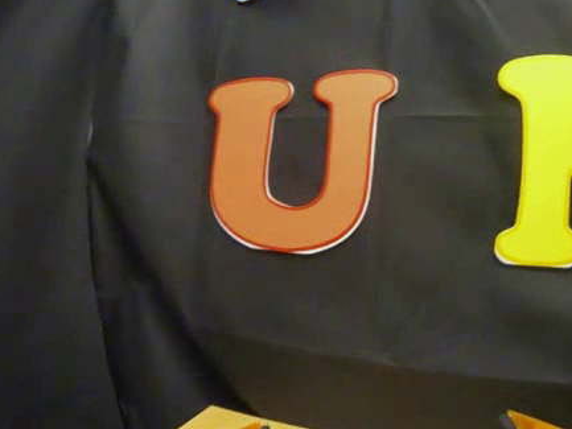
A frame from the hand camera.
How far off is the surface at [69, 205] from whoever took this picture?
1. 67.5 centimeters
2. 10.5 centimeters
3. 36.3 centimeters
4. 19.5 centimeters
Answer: 1
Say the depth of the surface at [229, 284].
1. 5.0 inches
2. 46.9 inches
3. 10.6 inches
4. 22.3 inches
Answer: 4
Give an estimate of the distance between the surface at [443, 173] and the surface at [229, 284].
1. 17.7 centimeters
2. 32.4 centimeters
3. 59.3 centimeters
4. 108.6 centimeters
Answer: 2
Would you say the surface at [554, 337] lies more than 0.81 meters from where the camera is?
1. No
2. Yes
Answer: 1
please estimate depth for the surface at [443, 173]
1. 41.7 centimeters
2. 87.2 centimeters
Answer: 1
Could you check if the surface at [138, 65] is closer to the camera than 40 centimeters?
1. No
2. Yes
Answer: 1
